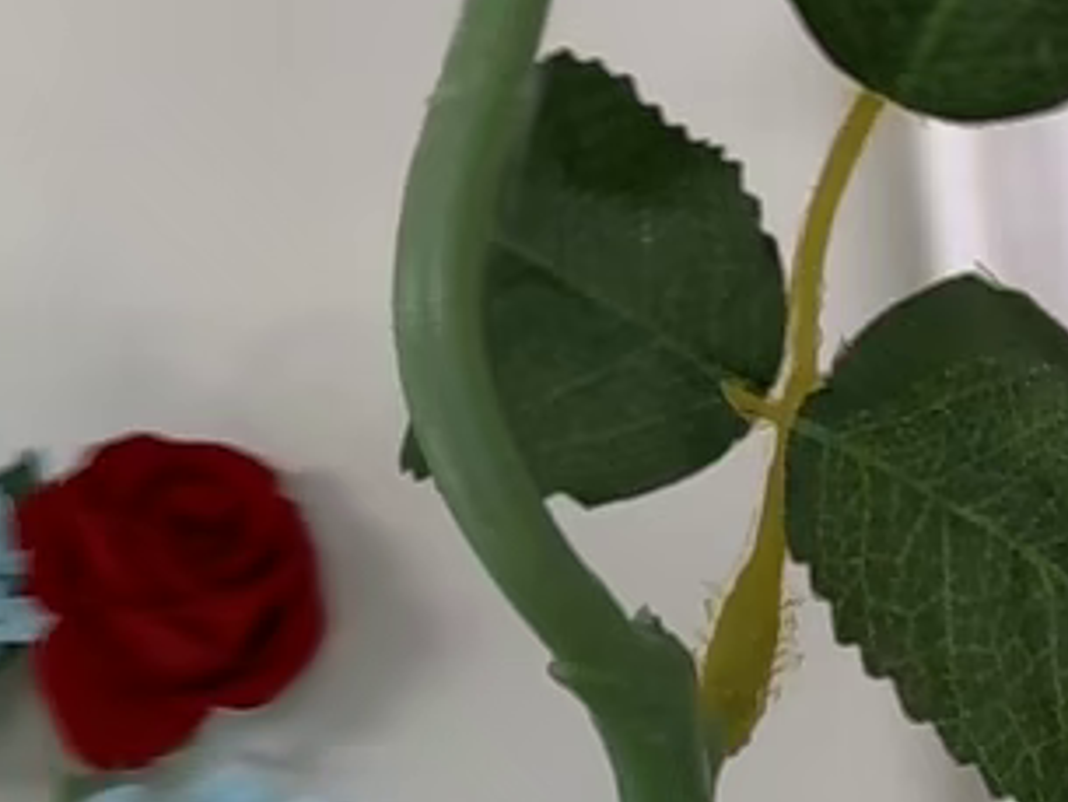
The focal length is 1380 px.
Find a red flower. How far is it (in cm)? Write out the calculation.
Pixel: (162, 586)
Opposite edges: (32, 651), (304, 515)
Span in pixels = √((304 − 32)² + (651 − 515)²) = 304 px
True span ≈ 8.2 cm
Depth = focal length × true span / span in pixels = 1380 × 8.2 / 304 = 37.2 cm
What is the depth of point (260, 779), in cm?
44.1
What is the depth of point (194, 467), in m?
0.394
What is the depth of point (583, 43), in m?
0.374
